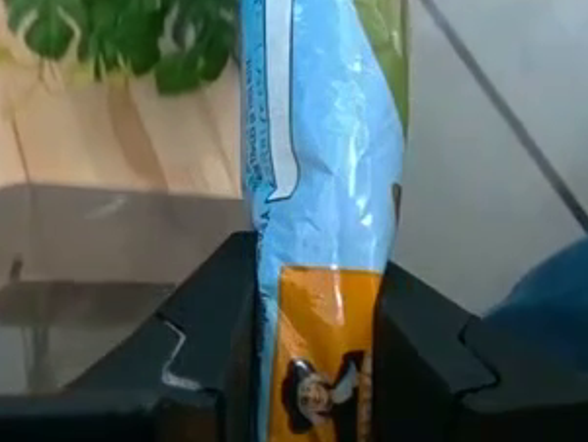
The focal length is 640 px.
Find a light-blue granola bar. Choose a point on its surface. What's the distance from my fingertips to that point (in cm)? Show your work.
Where the fingertips would meet: pixel (294, 261), depth ~ 11.0 cm
Light-blue granola bar: pixel (319, 87), depth ~ 9.0 cm
Forward = object depth - fingertip depth = 9.0 - 11.0 = -2.0 cm
Right of the fingertips ~ 0.2 cm
Down from the fingertips ~ -2.8 cm
Total distance = sqrt(forward**2 + right**2 + down**2) = sqrt((-2.0)**2 + 0.2**2 + (-2.8)**2) = 3.4 cm
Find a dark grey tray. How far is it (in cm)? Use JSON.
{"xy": [75, 280], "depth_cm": 33.6}
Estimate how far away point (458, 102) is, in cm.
209.9
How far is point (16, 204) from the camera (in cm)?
26.5
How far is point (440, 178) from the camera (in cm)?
184.0
